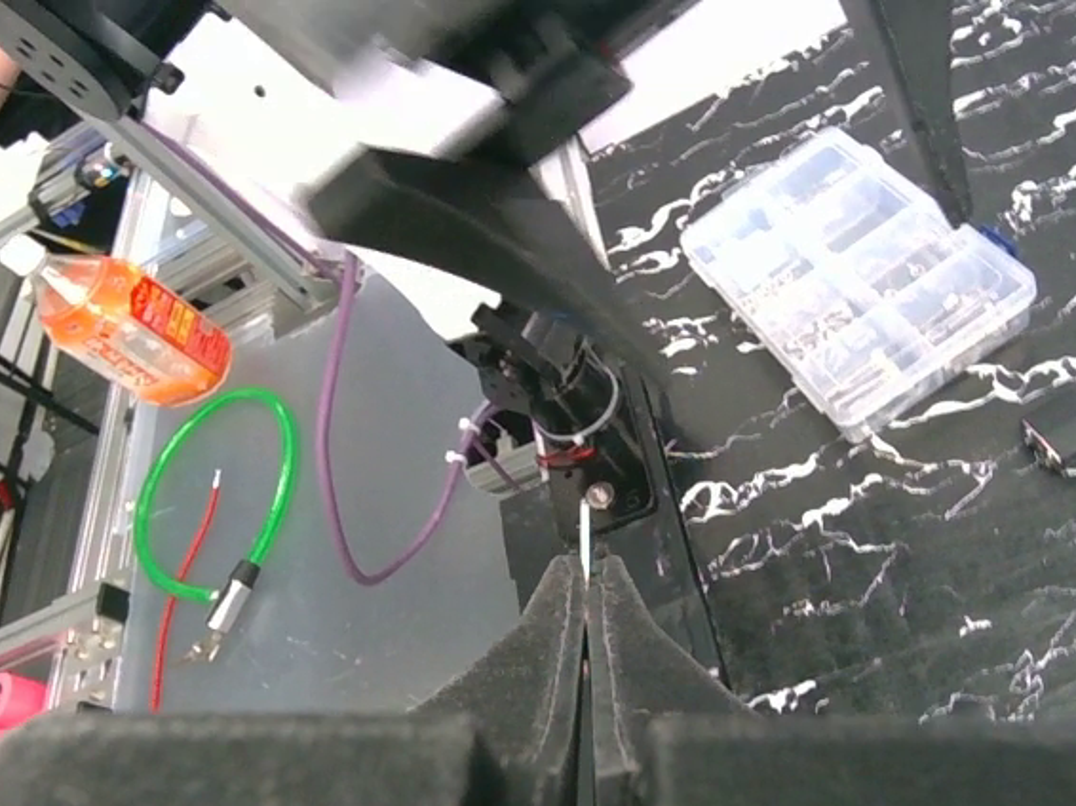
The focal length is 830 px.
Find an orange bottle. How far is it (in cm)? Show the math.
Location: (118, 322)
Endpoints: (83, 361), (141, 270)
Apparent size = sqrt((141 - 83)^2 + (361 - 270)^2) = 108 px
Physical size ≈ 9.9 cm
Distance from the camera = focal length * physical size / apparent size = 830 * 9.9 / 108 = 76.1 cm
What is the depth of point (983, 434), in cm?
46.9
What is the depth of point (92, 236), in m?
1.156
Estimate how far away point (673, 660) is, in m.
0.093
